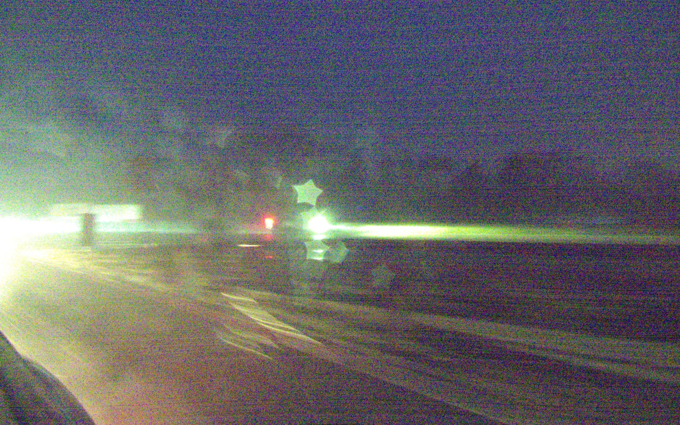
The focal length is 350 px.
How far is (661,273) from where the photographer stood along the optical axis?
8438mm

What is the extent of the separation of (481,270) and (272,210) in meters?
69.1

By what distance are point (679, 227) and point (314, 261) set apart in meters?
26.1

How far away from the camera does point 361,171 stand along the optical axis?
74.9m

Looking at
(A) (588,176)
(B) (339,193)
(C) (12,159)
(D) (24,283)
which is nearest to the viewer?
(C) (12,159)

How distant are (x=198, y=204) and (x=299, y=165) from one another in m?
24.2

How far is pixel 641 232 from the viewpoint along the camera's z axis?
76.4 feet

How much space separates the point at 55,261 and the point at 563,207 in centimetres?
5637

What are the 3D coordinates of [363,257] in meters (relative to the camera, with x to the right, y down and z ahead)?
(1.03, 1.57, 12.37)

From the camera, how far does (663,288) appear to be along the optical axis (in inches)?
276

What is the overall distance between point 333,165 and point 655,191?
52356 mm

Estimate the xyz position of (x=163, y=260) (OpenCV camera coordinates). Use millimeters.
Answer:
(-5659, 1590, 11704)

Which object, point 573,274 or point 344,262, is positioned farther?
point 344,262

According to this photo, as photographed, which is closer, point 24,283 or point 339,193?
point 24,283

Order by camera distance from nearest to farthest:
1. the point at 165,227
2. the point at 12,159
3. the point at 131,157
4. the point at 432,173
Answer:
1. the point at 12,159
2. the point at 131,157
3. the point at 165,227
4. the point at 432,173

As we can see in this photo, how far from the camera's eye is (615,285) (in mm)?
7298

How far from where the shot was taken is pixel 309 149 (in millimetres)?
72326

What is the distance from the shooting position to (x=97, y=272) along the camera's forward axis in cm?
924

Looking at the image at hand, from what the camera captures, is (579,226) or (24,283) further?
(579,226)

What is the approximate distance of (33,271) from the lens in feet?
32.2

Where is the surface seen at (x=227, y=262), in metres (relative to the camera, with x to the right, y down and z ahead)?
(-3.32, 1.55, 10.95)

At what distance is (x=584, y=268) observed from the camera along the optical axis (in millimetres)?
9179

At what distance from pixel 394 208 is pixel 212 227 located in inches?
1368
